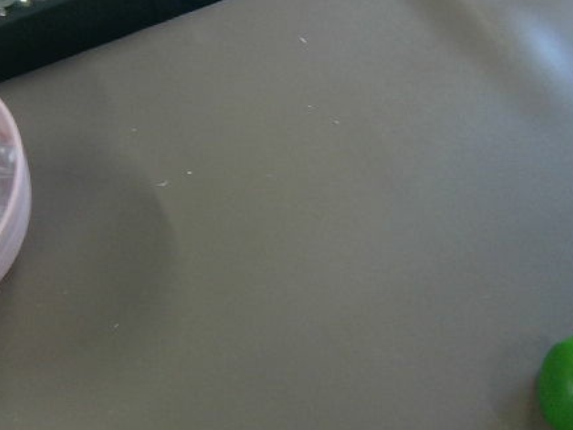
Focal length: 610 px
Q1. distance from camera to the point at x=455, y=166 in centimetres?
A1. The depth is 50.7 cm.

Q2. Say whether the point at x=320, y=245 is located less than 20 cm from the camera that shot this. Return a boolean.
A2. False

Q3. Not the pixel distance, the real one: how far is the point at x=518, y=224 from the point at x=495, y=177 in centimetres?
A3. It comes to 4.4 cm.

Q4. If I'm looking through this camera, how far away is the point at x=518, y=224 in centimetres?
A4. About 48.6 cm.

Q5. What's the distance from my viewpoint to the point at x=83, y=165 in centimetres?
A5. It's roughly 50.2 cm from the lens.

